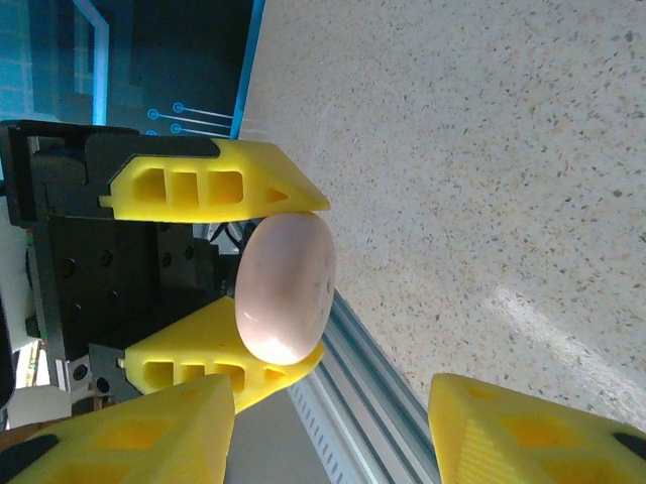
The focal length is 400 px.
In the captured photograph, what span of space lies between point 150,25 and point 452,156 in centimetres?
56.1

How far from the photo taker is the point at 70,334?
0.132 metres

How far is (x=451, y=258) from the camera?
0.277 meters

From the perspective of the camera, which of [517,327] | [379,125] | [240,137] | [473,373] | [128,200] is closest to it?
[128,200]

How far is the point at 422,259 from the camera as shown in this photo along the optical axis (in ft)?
0.986

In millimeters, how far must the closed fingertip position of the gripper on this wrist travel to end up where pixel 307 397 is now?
383

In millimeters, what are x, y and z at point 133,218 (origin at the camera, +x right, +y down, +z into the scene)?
(-57, -8, 118)

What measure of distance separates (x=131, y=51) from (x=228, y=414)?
26.99 inches

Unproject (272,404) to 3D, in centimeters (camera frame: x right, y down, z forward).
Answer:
(-7.1, 21.5, 53.3)

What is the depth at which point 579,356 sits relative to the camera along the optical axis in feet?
0.666

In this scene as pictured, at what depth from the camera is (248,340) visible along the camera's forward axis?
11.2cm

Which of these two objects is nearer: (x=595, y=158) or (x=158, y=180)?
(x=158, y=180)

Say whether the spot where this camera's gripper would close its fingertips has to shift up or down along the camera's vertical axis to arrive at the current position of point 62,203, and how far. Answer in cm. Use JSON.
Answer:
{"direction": "up", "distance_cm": 4.8}

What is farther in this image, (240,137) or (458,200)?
(240,137)

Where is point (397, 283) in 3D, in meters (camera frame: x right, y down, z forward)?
(0.060, 0.031, 0.325)

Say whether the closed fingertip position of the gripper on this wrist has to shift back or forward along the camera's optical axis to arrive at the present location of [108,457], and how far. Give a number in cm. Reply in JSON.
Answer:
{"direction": "back", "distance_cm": 3.5}

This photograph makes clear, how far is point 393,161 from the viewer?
1.086ft

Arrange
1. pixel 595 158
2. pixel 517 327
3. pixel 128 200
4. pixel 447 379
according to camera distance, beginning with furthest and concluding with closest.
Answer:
1. pixel 517 327
2. pixel 595 158
3. pixel 128 200
4. pixel 447 379

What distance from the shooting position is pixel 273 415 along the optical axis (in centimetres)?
53.2

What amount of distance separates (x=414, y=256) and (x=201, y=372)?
21.2 cm

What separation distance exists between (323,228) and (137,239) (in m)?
0.082

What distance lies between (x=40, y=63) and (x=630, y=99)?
70.9 centimetres

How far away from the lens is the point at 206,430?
0.074 m

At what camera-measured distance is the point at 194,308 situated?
0.160m

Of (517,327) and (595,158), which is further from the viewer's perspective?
(517,327)

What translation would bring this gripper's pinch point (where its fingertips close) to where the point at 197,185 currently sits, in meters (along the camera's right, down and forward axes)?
(-0.039, -0.053, 0.023)

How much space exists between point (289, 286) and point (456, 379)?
0.048 metres
